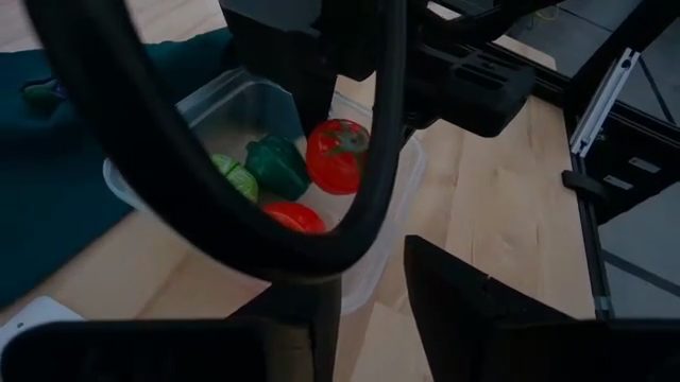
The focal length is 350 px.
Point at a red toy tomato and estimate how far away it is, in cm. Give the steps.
Position in the image: (338, 138)
Endpoints: (328, 191), (342, 119)
Size in the image = √((342 − 328)² + (191 − 119)²) = 73 px
Actual size ≈ 5.2 cm
Depth = focal length × actual size ÷ size in the image = 350 × 5.2 ÷ 73 = 24.9 cm
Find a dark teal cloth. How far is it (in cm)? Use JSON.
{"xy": [62, 208], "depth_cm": 23.4}
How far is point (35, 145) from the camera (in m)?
0.242
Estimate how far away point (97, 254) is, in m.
0.225
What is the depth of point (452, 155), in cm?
39.1
